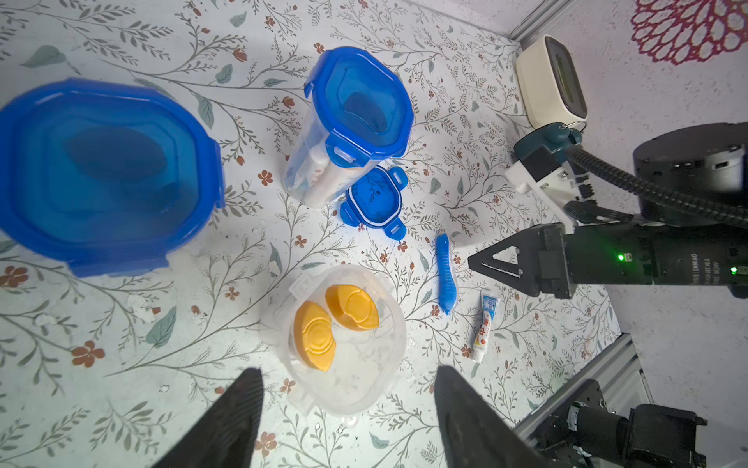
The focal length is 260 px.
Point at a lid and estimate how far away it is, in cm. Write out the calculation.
Position in the image: (359, 96)
Edges: (337, 48), (382, 159)
Span in the image = √((382 − 337)² + (159 − 48)²) = 120 px
Actual span ≈ 8.6 cm
Distance from the camera = focal length × actual span ÷ span in the image = 260 × 8.6 ÷ 120 = 18.6 cm
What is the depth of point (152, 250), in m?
0.123
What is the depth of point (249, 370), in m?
0.092
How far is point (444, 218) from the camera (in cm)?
40.4
